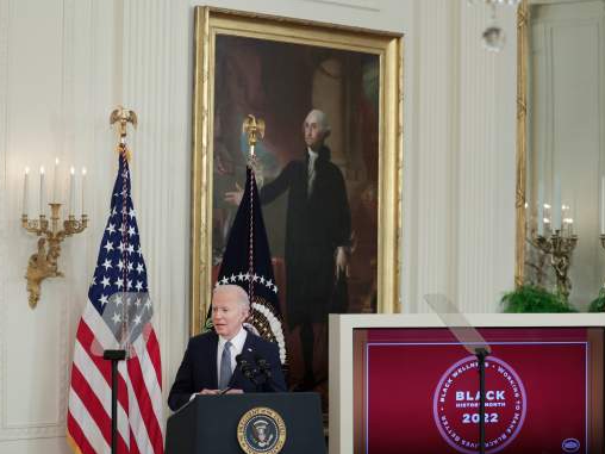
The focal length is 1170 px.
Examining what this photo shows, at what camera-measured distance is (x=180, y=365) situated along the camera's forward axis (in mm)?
6992

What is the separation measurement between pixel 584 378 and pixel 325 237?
189cm

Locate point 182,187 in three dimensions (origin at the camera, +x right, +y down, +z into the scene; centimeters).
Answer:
(-74, -24, 725)

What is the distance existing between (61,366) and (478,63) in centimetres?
360

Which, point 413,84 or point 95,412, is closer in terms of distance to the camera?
point 95,412

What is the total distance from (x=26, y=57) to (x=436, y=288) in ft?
10.3

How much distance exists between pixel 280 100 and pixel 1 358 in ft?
7.82

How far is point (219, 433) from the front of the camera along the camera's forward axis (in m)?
5.74

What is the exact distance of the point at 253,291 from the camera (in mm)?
7051

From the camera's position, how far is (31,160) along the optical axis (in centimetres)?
677

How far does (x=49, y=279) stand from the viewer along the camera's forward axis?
6771 millimetres

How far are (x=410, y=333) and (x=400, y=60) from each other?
2.02 metres

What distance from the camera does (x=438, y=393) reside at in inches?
276

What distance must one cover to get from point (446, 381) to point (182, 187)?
2.00 metres

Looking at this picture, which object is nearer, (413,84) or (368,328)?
(368,328)

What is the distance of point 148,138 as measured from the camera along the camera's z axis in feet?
23.4

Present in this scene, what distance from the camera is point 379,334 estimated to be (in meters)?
6.92

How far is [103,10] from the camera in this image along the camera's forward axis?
7042 millimetres

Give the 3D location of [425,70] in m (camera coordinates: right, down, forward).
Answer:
(0.86, -1.08, 8.11)

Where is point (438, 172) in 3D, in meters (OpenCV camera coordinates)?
(0.95, -0.38, 8.14)

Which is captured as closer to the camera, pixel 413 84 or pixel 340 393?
pixel 340 393
